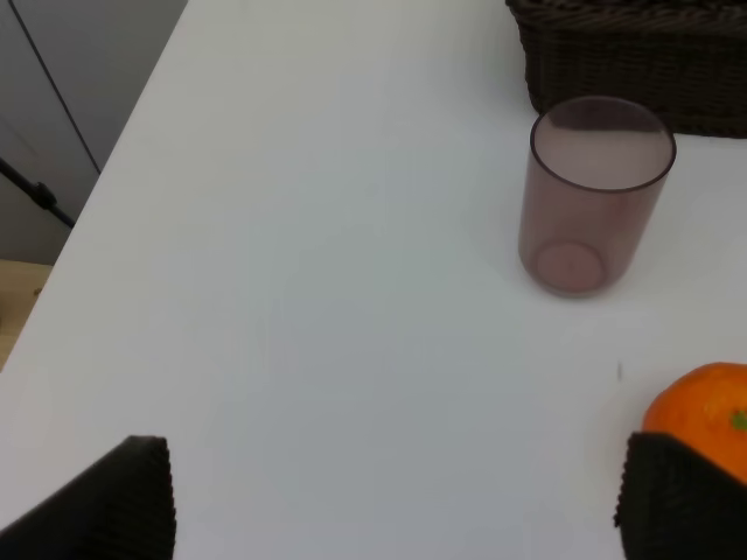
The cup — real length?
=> 10.2cm
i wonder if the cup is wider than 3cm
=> yep
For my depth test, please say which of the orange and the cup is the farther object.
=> the cup
